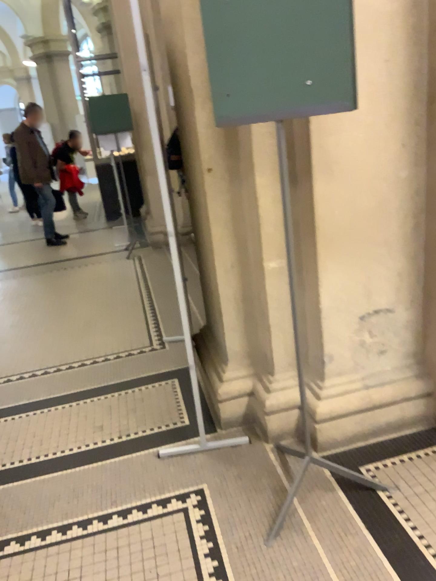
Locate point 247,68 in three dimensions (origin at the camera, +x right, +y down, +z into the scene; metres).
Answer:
(0.09, -0.67, 1.49)

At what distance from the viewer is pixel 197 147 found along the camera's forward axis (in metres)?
2.11

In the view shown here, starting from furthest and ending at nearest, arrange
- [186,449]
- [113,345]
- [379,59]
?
[113,345]
[186,449]
[379,59]

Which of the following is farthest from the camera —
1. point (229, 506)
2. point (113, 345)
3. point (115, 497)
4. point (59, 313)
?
point (59, 313)

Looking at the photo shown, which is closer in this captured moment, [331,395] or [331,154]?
[331,154]

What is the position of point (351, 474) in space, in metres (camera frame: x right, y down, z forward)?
(0.53, 0.74, 1.95)

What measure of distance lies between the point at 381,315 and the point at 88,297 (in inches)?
125

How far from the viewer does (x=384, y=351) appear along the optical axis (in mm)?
2180

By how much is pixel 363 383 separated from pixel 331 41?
144 cm

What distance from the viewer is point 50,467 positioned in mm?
2297

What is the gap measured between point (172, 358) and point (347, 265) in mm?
1578

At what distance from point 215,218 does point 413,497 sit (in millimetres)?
1379

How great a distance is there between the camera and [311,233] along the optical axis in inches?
77.0

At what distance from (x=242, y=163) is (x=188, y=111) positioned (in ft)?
1.21

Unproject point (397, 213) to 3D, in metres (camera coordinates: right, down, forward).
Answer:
(0.73, -0.31, 2.00)

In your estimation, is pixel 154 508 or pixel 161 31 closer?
pixel 154 508

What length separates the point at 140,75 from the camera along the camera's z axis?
1789 millimetres

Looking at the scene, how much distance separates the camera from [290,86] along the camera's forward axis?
1418 mm

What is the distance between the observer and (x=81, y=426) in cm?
259

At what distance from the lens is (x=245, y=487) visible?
2.02m

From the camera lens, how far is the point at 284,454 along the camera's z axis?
219 cm

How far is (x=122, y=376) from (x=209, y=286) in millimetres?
1043

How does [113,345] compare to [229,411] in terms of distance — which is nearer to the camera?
[229,411]
